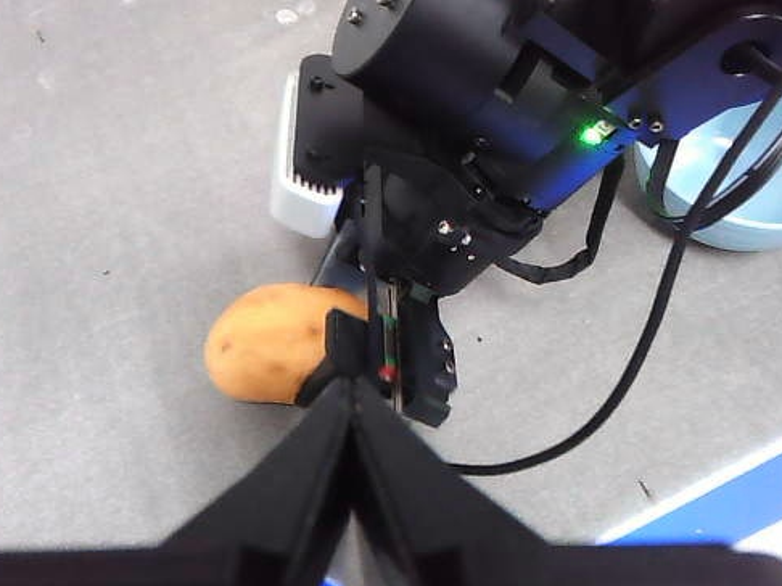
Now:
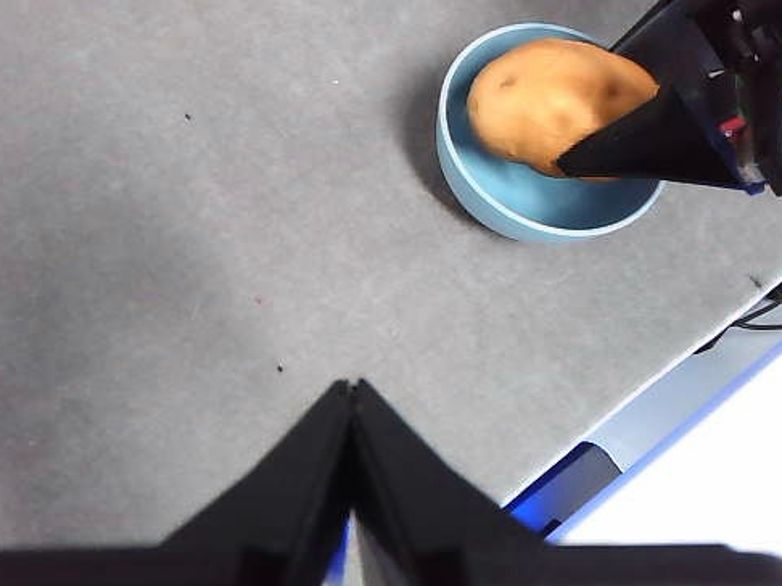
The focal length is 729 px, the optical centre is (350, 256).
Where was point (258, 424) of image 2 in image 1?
[457, 381]
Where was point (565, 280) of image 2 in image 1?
[769, 294]
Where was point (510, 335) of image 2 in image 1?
[707, 337]
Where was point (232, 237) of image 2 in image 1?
hidden
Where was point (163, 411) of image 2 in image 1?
hidden
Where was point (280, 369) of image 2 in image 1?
[481, 341]
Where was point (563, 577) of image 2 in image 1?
on the gripper
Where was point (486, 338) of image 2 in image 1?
[682, 337]
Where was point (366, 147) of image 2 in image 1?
hidden
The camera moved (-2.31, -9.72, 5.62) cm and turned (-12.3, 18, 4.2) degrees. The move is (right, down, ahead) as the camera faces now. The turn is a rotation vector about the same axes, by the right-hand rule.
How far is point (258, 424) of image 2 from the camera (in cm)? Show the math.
In image 1: (457, 381)
Lens distortion: small
Corrected for the turn = (457, 381) rotated by (12.3, -18, -4.2) degrees = (229, 223)
Disparity in y = 223 - 424 = -201 px
Pixels from centre = 223 - 256 = -33 px
Depth = (focal length * move down - pixels from centre * move ahead) / disparity = (729 * (-9.72) - (-33) * 5.62) / (-201) = (-7085.88 - (-185.46)) / (-201) = -6900.42 / (-201) = 34.3 cm
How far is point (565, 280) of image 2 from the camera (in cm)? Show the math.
In image 1: (769, 294)
Lens distortion: small
Corrected for the turn = (769, 294) rotated by (12.3, -18, -4.2) degrees = (503, 120)
Disparity in y = 120 - 280 = -160 px
Pixels from centre = 120 - 256 = -136 px
Depth = (focal length * move down - pixels from centre * move ahead) / disparity = (729 * (-9.72) - (-136) * 5.62) / (-160) = (-7085.88 - (-764.32)) / (-160) = -6321.56 / (-160) = 39.5 cm
